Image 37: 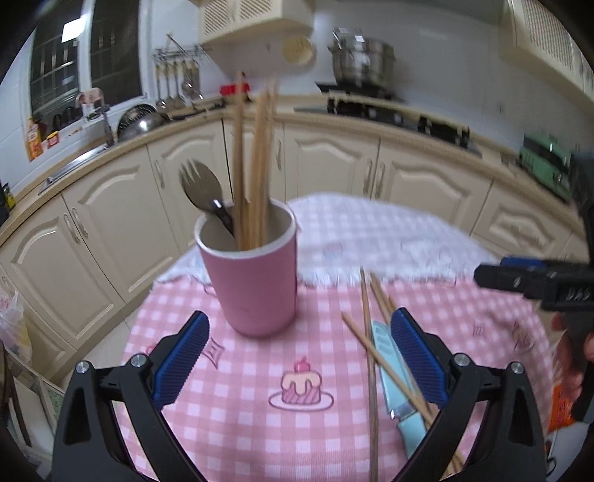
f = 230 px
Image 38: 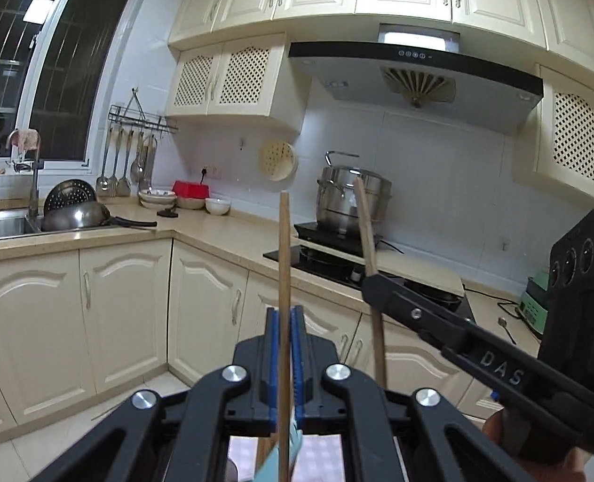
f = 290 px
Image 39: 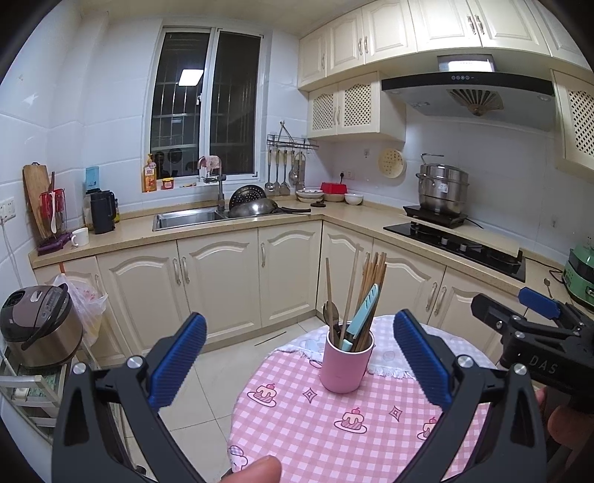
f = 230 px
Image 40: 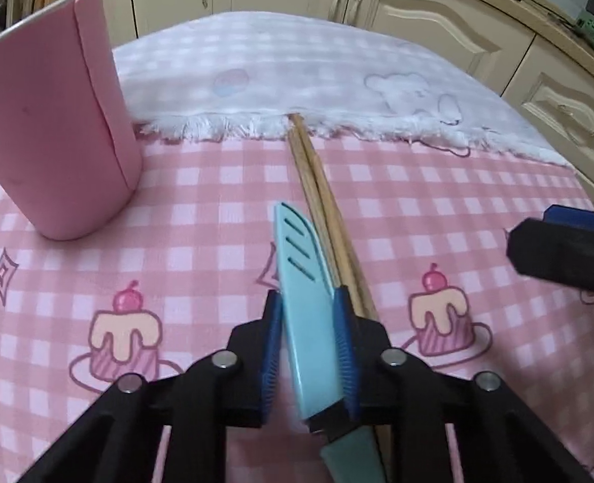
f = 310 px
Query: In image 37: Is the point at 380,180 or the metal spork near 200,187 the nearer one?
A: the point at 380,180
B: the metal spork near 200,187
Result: B
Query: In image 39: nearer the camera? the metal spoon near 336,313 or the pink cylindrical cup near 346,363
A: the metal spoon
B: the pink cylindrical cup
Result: B
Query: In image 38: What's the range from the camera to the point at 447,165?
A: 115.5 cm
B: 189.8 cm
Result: A
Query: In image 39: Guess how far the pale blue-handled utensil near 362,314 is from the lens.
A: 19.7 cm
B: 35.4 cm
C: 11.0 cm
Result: B
